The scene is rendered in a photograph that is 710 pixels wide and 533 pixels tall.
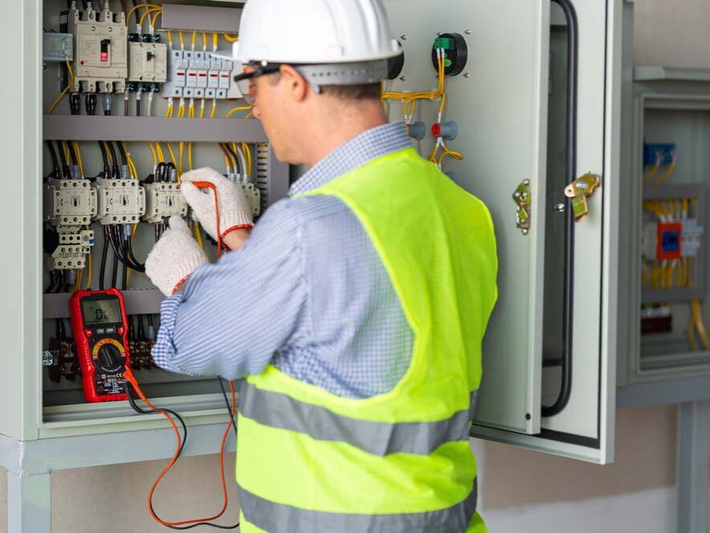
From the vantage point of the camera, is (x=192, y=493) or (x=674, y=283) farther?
(x=674, y=283)

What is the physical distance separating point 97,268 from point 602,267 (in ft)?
3.57

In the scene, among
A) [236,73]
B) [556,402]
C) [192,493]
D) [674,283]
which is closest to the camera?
[556,402]

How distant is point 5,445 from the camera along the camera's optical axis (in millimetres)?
1787

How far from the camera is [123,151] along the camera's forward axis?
2.09 meters

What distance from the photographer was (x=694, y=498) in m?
3.08

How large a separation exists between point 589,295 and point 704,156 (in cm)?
172

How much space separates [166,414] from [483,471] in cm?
151

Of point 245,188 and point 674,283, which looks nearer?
point 245,188

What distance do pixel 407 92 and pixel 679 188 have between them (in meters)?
1.41

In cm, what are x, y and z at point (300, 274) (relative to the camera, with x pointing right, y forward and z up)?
(-7, 130, -1)

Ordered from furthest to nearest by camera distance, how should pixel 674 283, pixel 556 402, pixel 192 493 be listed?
pixel 674 283
pixel 192 493
pixel 556 402

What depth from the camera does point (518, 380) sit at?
67.7 inches

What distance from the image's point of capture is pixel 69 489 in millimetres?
2445

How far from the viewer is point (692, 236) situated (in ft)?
10.2

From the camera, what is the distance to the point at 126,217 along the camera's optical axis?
6.72 ft

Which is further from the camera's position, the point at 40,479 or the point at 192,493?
the point at 192,493

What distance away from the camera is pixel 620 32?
1.62m

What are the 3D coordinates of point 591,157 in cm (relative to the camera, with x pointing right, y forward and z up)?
(41, 166, 19)

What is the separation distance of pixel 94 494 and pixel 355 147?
1.49 metres

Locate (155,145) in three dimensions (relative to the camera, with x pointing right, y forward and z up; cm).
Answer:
(-44, 211, 27)

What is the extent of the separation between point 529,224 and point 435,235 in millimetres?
338

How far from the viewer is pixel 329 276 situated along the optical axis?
1.29 metres
